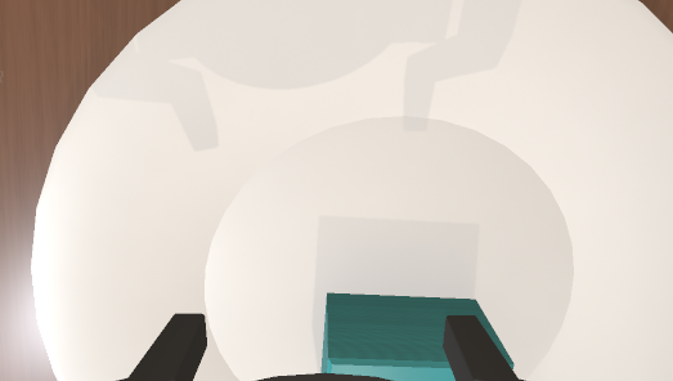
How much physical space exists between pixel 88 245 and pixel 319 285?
0.277 ft

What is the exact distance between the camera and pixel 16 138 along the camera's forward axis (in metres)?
0.15

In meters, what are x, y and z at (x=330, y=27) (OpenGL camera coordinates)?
(-0.002, 0.050, -0.130)

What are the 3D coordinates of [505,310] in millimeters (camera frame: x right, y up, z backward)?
(70, -50, -178)

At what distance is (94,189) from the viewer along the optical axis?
0.466 ft

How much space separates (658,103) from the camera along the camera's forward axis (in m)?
0.14

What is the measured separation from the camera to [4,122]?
0.493 ft

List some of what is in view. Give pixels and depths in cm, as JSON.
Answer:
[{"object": "plate", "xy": [400, 171], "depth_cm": 15.6}]

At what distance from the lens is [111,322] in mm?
162

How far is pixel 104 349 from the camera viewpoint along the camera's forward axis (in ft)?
0.54

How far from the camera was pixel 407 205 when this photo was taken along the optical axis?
16.1cm

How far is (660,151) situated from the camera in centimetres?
14.5
